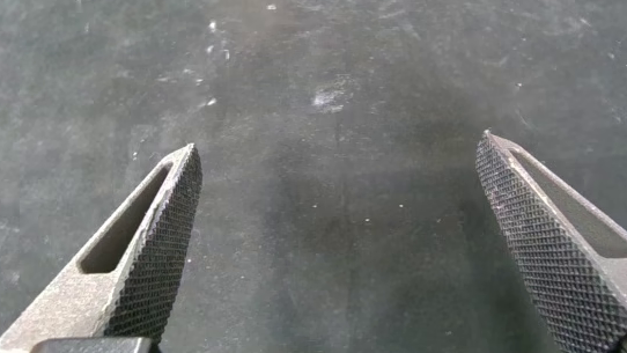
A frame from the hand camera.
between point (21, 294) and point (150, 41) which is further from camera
Point (150, 41) is further.
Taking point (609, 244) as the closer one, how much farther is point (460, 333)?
9.8 cm more distance.
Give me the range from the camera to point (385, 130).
Roughly 21.6 cm from the viewpoint.
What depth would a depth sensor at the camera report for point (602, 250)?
7.9 cm or so.
